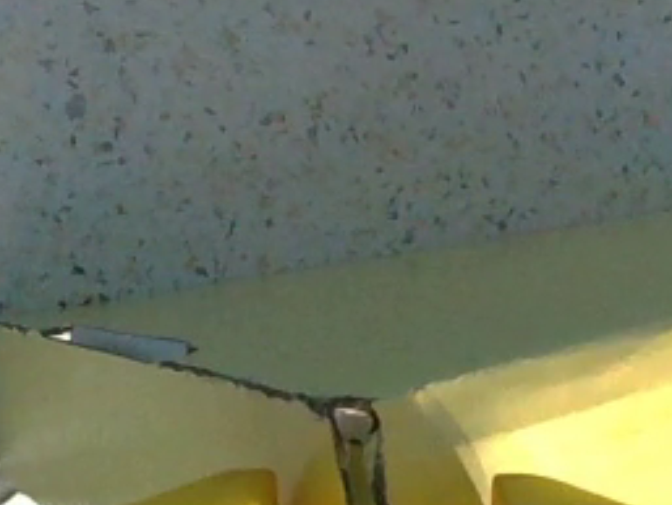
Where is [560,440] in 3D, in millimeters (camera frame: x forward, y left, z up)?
(99, -22, -18)

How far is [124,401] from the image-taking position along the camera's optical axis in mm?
133

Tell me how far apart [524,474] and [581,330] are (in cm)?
2.3

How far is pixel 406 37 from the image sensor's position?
243 mm

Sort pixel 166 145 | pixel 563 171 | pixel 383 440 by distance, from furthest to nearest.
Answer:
pixel 563 171 → pixel 166 145 → pixel 383 440

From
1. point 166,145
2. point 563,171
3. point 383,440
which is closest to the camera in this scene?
point 383,440

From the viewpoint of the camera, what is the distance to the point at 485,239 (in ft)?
0.848

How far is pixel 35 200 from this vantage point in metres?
0.200

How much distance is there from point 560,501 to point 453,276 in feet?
0.322

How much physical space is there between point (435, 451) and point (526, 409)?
0.037ft

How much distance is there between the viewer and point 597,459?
10.2cm

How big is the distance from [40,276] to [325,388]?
0.122 meters

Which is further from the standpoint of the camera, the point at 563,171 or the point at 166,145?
the point at 563,171

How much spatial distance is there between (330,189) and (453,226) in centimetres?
3.6

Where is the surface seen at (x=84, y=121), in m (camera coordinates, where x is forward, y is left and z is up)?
(0.204, 0.050, 0.026)

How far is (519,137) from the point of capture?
26.3cm

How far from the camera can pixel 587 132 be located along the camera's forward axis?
0.905 feet

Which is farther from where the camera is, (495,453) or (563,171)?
(563,171)

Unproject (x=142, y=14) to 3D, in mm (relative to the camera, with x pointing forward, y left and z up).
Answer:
(209, 40, 49)

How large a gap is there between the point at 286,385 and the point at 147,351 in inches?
1.51

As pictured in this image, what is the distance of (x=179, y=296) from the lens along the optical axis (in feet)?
0.656

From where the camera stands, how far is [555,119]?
0.269 meters
